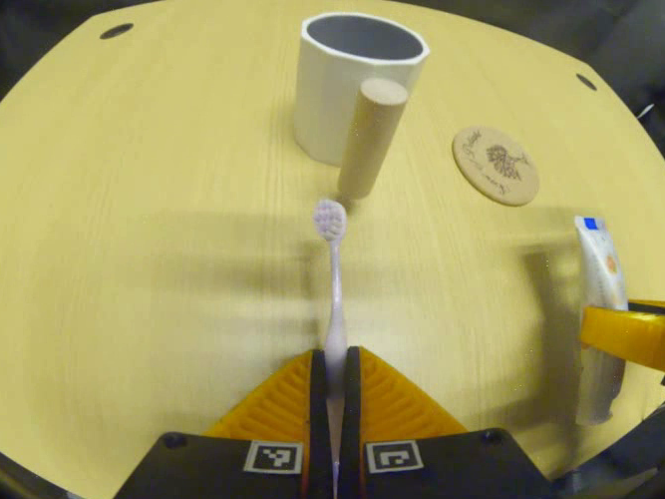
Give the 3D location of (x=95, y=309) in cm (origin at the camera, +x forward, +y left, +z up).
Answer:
(15.6, 14.7, -4.7)

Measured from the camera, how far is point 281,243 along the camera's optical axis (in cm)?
19.2

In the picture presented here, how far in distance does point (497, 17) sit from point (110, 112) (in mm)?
642

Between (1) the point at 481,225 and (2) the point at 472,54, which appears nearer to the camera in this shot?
(1) the point at 481,225

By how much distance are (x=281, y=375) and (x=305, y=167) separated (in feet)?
0.52

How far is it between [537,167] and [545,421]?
0.26 meters

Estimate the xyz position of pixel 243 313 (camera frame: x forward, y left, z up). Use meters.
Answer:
(0.173, 0.050, -0.042)

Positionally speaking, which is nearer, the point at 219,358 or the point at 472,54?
the point at 219,358

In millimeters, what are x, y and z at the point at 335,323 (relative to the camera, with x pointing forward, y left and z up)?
(148, -1, -40)

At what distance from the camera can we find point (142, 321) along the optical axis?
0.16m

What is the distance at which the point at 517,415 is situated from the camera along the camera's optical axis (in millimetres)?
166

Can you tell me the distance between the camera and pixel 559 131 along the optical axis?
0.968 ft

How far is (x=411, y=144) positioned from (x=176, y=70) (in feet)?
0.80

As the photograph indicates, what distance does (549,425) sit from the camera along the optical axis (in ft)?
0.54

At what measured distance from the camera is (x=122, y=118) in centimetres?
21.2

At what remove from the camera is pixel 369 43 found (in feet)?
0.58

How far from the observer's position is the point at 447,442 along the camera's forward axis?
69 mm

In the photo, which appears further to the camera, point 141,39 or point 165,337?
point 141,39

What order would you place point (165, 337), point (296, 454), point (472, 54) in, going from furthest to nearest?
point (472, 54), point (165, 337), point (296, 454)

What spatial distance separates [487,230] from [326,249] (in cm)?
12.3

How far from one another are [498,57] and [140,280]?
53.4 cm

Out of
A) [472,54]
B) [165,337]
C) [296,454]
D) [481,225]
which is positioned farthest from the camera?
[472,54]

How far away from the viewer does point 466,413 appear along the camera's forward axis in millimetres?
164
